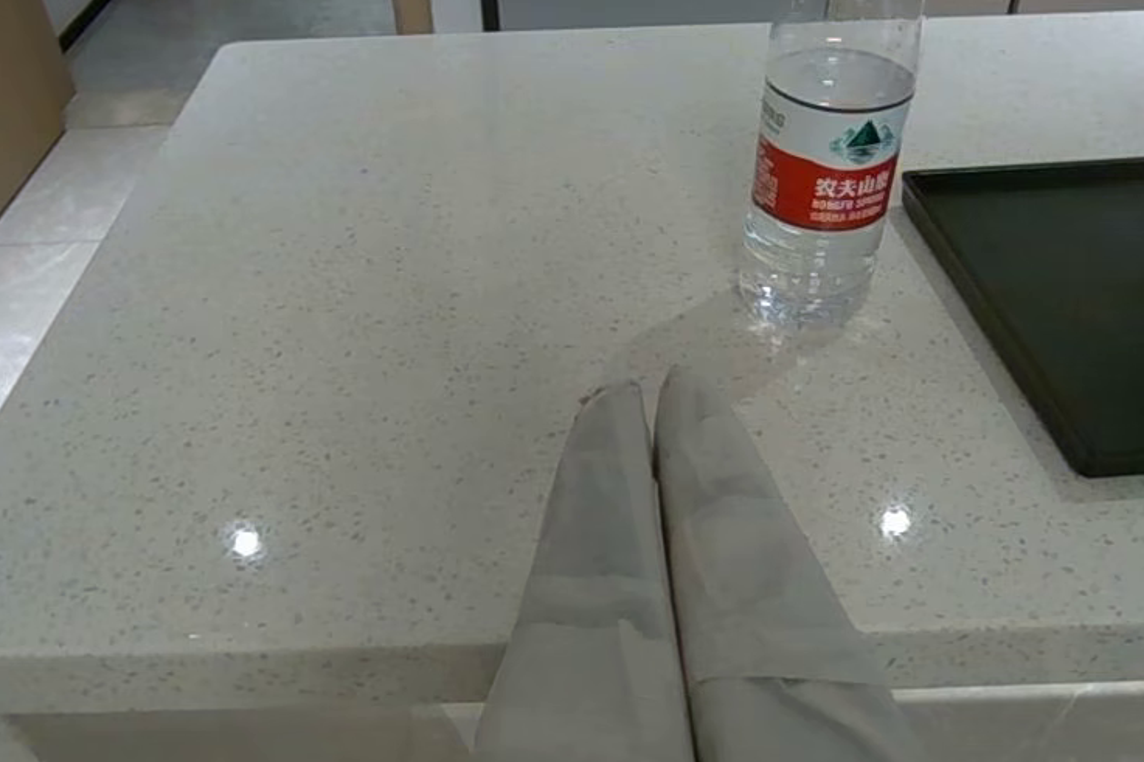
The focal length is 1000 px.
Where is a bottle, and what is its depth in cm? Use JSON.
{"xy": [848, 30], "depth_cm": 39.0}
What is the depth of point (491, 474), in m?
0.43
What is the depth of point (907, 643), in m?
0.36
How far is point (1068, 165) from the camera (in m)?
0.57
